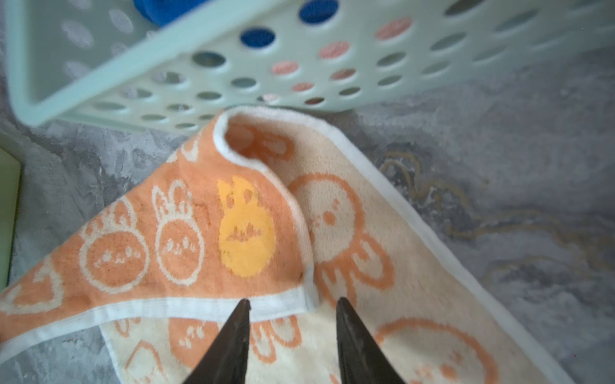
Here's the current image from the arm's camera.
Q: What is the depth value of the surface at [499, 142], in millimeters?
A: 86mm, roughly.
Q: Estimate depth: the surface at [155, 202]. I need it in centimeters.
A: Roughly 15.1cm.
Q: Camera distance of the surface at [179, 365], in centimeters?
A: 15.6cm, roughly.
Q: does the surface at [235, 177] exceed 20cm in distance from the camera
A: no
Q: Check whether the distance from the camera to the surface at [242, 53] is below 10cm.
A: yes
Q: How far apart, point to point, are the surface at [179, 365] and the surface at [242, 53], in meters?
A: Somewhere around 0.195m.
